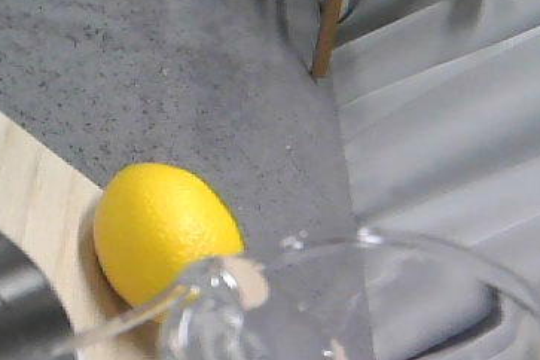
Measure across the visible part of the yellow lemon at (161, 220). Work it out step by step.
True size ≈ 6.2 cm
Opposite edges: (97, 254), (214, 192)
Size in the image = √((214 - 97)² + (254 - 192)²) = 132 px
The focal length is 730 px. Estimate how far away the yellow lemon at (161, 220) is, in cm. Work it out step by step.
Distance = focal length · true size / size in the image = 730 · 6.2 / 132 = 34.3 cm
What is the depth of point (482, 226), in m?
0.753
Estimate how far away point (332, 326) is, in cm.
11.2
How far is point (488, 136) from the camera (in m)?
0.788
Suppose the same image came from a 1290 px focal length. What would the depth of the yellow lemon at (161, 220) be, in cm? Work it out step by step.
Distance = focal length · true size / size in the image = 1290 · 6.2 / 132 = 60.6 cm
